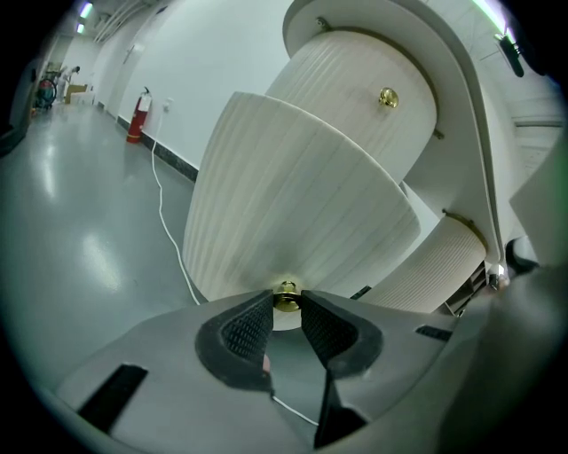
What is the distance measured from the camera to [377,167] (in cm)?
7.3

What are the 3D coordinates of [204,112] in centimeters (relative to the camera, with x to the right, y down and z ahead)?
(-51.1, -71.5, 60.7)

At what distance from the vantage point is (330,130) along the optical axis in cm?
7.4

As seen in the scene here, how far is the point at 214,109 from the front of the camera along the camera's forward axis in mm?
596

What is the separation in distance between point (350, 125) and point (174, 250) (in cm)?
60.3

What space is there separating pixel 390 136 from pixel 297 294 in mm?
223

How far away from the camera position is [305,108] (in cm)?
13.3

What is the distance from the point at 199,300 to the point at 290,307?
405 mm

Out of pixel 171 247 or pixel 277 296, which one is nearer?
pixel 277 296

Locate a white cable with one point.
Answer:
[164,225]

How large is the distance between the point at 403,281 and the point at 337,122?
2.174 ft

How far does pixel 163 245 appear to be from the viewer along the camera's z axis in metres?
0.39

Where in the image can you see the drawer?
[285,195]

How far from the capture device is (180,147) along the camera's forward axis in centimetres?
71.7

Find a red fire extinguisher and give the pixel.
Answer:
(137,118)

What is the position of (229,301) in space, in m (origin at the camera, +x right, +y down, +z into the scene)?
(-0.038, 0.052, 0.079)

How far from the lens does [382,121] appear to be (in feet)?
0.40

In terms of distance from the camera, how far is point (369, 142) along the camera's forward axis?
0.14 meters
